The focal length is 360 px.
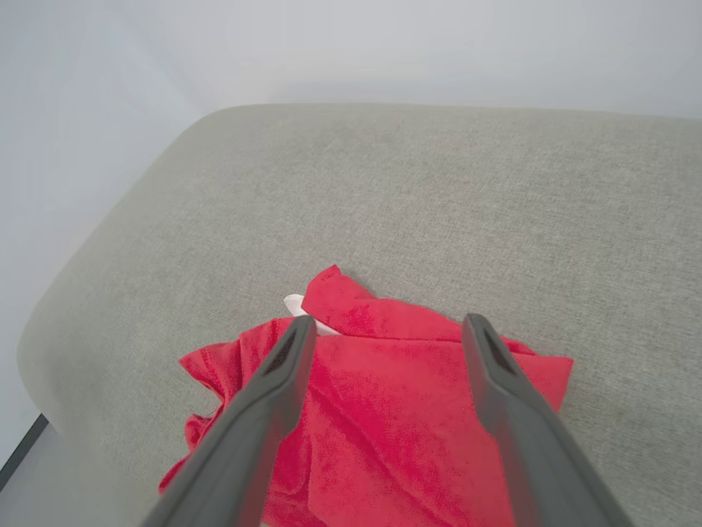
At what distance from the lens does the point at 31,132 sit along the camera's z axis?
82.3 centimetres

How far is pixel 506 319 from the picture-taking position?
23.9cm

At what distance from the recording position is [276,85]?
2.486 ft

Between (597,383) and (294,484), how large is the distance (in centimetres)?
18.3

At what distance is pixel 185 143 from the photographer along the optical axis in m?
0.623

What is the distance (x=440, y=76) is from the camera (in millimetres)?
537

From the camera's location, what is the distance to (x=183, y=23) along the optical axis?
2.414ft

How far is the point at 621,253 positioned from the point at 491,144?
0.516ft

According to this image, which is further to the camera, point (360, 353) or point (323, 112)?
point (323, 112)

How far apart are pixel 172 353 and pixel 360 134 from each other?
1.002 ft

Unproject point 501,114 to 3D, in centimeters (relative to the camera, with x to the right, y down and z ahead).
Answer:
(15.5, -15.4, 36.1)

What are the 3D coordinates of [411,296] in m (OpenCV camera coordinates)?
(0.047, 0.026, 0.277)

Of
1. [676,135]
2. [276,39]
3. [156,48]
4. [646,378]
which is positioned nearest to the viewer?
[646,378]

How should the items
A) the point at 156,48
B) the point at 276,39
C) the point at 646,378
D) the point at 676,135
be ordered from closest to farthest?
1. the point at 646,378
2. the point at 676,135
3. the point at 276,39
4. the point at 156,48

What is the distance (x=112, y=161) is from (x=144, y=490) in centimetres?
90.5

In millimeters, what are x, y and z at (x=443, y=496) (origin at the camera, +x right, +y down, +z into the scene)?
(46, 115, 174)

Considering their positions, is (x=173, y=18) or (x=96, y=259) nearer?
(x=96, y=259)

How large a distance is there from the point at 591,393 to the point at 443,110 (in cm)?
32.0

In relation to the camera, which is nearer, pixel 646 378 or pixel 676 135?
pixel 646 378

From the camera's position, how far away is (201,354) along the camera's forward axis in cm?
21.7

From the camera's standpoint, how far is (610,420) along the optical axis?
7.43 inches

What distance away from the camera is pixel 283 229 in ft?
1.238

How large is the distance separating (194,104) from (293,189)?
779 millimetres
